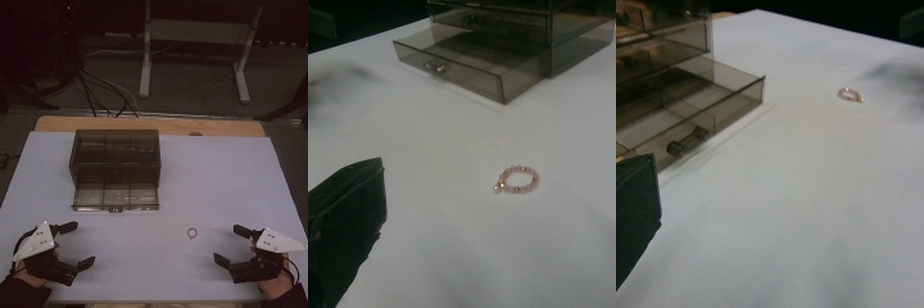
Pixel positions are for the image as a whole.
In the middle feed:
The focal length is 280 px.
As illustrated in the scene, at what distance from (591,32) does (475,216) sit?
0.268m

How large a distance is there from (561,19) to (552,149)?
0.149 m

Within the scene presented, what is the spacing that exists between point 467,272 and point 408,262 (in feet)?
0.119

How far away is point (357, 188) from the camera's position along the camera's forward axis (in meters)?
0.071

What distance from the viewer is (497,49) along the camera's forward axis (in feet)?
1.134

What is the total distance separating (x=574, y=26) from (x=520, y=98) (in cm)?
10.1

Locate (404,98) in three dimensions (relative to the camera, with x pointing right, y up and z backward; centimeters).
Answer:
(-6.5, 6.5, -33.3)

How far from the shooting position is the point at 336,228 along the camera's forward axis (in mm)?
66

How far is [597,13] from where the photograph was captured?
308mm

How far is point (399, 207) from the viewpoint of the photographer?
0.201m

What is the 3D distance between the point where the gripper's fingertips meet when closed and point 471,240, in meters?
0.074

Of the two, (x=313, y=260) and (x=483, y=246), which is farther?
(x=483, y=246)

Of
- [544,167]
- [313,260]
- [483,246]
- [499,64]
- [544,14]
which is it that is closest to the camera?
[313,260]

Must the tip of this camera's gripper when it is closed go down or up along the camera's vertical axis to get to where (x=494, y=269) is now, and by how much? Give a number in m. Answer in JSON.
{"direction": "down", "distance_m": 0.056}

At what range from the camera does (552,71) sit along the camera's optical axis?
30.0 cm

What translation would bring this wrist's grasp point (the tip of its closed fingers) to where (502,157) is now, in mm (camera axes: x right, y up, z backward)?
(13, 4, -110)

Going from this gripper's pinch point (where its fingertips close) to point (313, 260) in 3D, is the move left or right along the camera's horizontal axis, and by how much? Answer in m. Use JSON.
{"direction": "left", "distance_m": 0.050}

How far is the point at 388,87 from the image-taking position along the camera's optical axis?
0.364m

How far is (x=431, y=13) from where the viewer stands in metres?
0.428

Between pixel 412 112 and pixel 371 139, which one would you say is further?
pixel 412 112

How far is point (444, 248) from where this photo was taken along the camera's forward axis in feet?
0.550

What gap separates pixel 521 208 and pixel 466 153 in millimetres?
74

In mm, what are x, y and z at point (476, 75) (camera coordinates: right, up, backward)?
(16, 82, -290)

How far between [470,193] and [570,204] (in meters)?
0.068

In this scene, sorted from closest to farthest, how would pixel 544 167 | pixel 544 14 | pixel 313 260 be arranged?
pixel 313 260 < pixel 544 167 < pixel 544 14

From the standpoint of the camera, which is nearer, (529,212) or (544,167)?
(529,212)

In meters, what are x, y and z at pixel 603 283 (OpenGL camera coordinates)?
(0.071, -0.065, -0.133)
